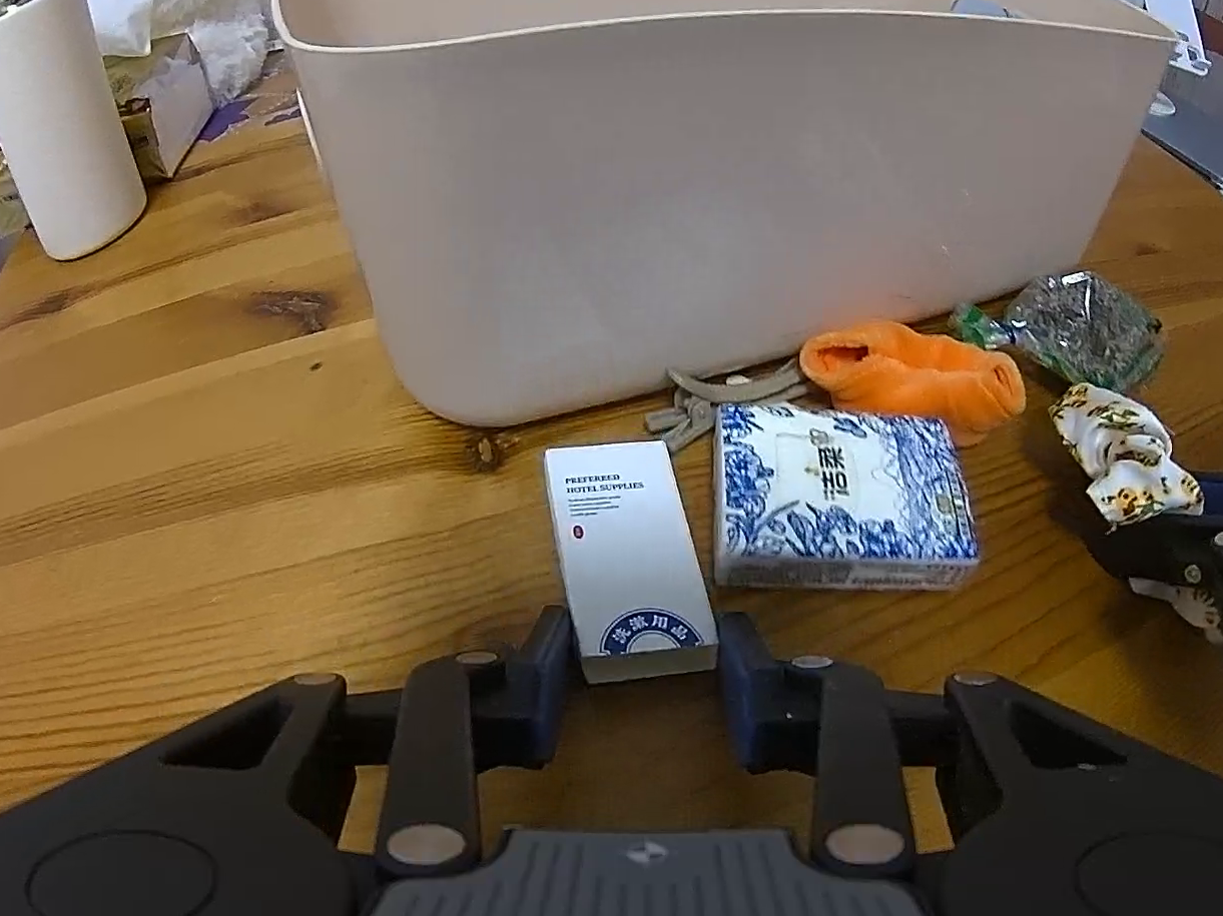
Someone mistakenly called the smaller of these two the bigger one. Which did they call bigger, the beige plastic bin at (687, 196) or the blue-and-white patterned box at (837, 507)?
the blue-and-white patterned box

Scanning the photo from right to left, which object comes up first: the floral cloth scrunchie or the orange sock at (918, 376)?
the floral cloth scrunchie

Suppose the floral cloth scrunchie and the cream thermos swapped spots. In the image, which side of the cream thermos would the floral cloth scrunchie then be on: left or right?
left

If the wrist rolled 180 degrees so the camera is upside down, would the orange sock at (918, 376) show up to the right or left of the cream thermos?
left

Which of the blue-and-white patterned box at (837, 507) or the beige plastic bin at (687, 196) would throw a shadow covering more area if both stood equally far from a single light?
the beige plastic bin

